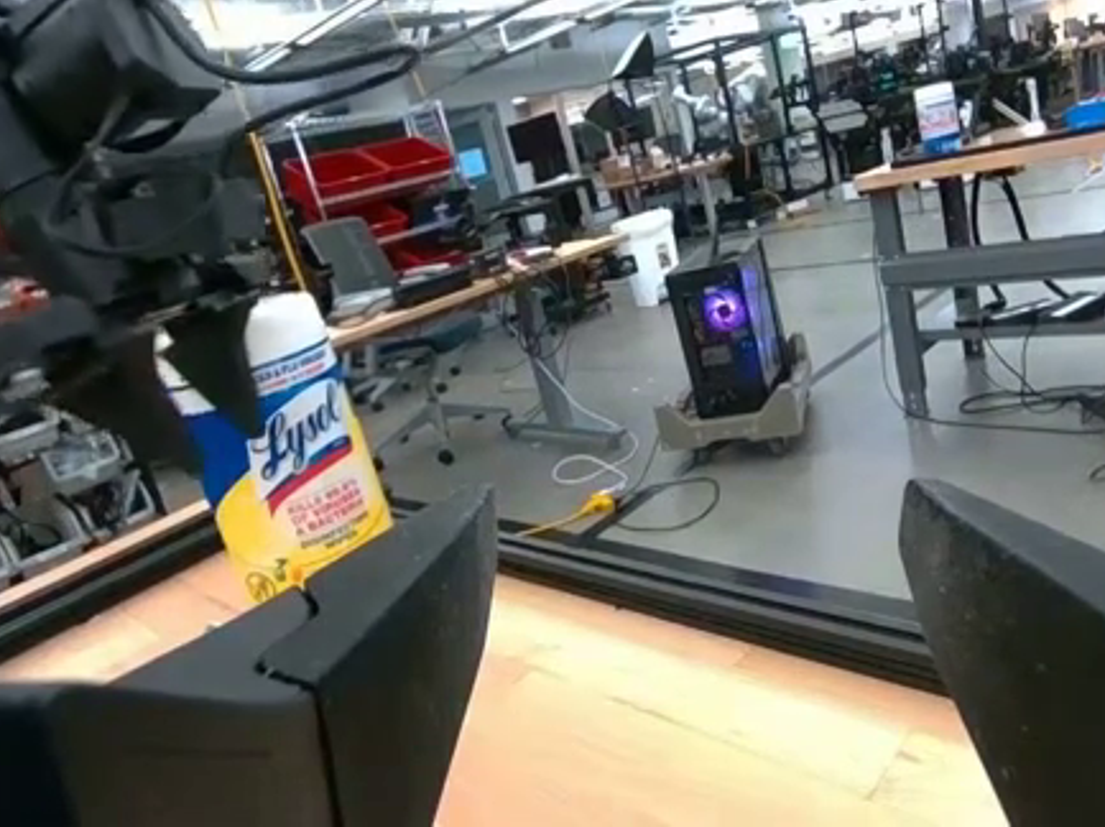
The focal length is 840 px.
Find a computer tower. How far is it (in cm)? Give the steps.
Position in the image: (723, 299)
Edges: (714, 263), (748, 412)
Size in pixels = √((748 - 714)² + (412 - 263)²) = 153 px
Physical size ≈ 47.8 cm
Distance from the camera = focal length × physical size / size in pixels = 840 × 47.8 / 153 = 262.4 cm
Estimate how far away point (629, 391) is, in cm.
349.0
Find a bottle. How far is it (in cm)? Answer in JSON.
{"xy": [292, 481], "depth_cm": 51.8}
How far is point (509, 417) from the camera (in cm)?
343.8
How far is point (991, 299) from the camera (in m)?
2.723
